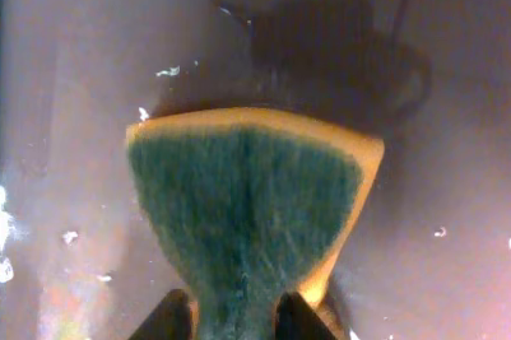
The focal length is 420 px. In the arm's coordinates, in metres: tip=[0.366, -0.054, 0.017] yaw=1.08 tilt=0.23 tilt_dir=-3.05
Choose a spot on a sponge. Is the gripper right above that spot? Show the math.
Sponge: pixel (254, 176)
Spot straight below the gripper: (229, 311)
Error right in the picture ≈ 0.005 m
Error up in the picture ≈ 0.032 m
Picture right, in the arm's axes = (cos(yaw), sin(yaw)) = (cos(1.08), sin(1.08)) = (0.471, 0.882)
Picture up, in the arm's axes = (-sin(yaw), cos(yaw)) = (-0.882, 0.471)
Move = error right * picture right + error up * picture up = 0.005 * (0.471, 0.882) + 0.032 * (-0.882, 0.471) = (-0.026, 0.019) m
New position = tip + move = (0.366, -0.054) + (-0.026, 0.019) = (0.340, -0.035) m
Length of the move = sqrt((-0.026)^2 + 0.019^2) = 0.032 m
Lined up (within 0.02 m)? 0.032 >= 0.02, so no
